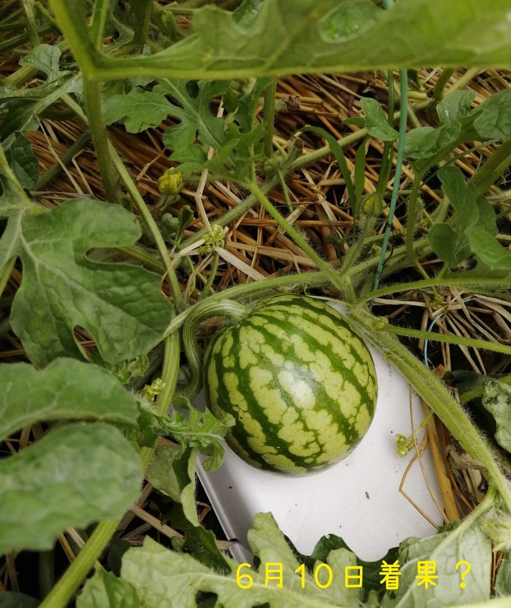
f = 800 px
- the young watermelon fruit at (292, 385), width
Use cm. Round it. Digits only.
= 10
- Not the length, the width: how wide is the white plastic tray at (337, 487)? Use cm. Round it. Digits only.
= 14
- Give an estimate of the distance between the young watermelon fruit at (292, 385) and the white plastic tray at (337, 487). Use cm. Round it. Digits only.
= 10
